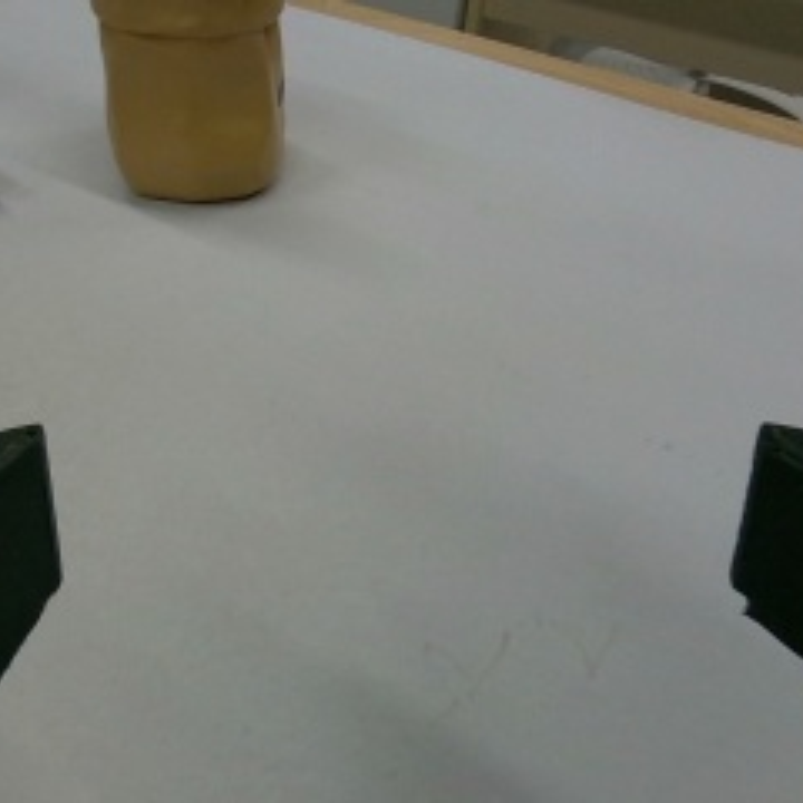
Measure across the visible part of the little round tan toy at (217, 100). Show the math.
Physical span ≈ 6.0 cm
Edge pixels: (108, 100), (279, 100)
Apparent span = 279 − 108 = 171 px
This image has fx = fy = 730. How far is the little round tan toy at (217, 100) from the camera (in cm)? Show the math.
Depth = focal length × physical span / apparent span = 730 × 6.0 / 171 = 25.6 cm
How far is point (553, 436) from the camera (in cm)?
19.9
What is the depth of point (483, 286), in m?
0.248
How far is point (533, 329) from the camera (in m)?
0.232
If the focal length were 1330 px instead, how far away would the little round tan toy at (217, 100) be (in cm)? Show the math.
Depth = focal length × physical span / apparent span = 1330 × 6.0 / 171 = 46.7 cm
